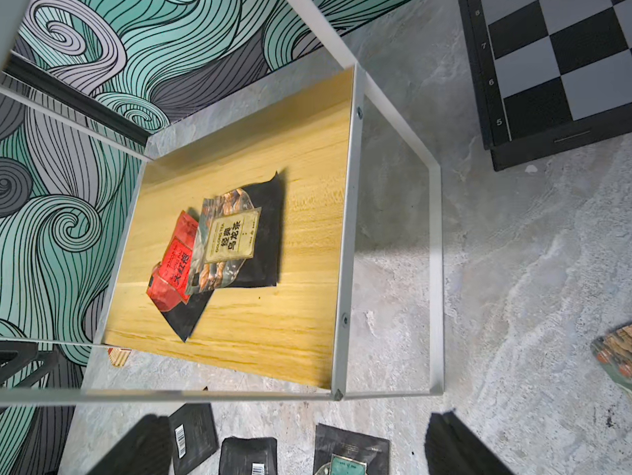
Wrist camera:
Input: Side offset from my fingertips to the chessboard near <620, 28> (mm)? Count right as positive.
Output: +234
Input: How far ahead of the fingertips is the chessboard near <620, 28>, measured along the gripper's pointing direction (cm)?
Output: 22.2
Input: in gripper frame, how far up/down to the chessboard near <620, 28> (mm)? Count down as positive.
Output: -102
